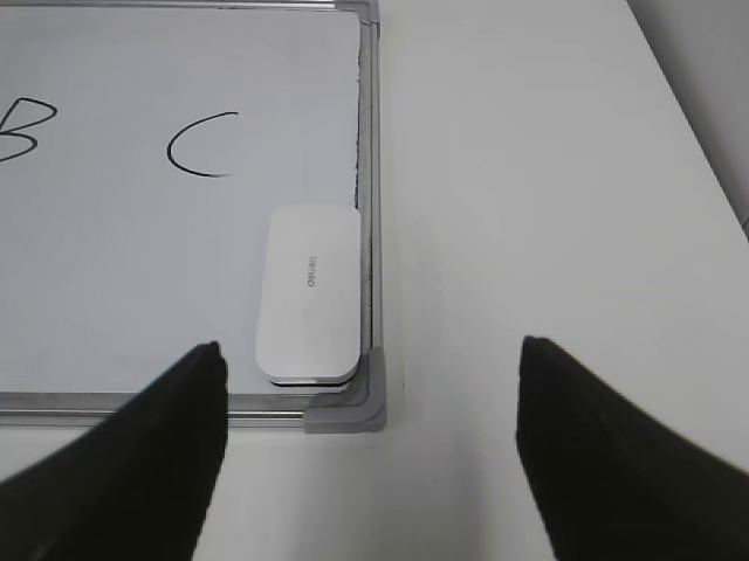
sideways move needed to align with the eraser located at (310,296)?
1.3 inches left
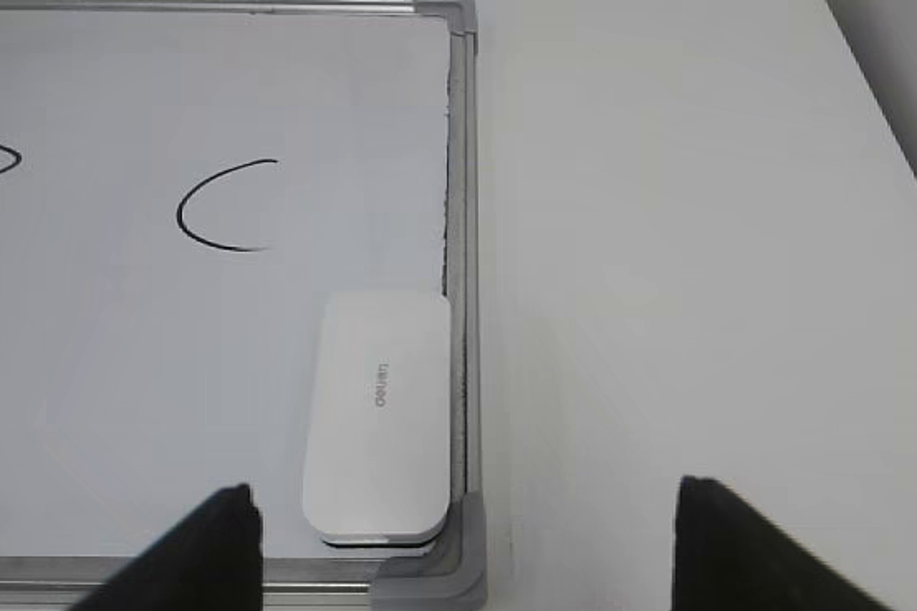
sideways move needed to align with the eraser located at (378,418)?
1.4 inches left
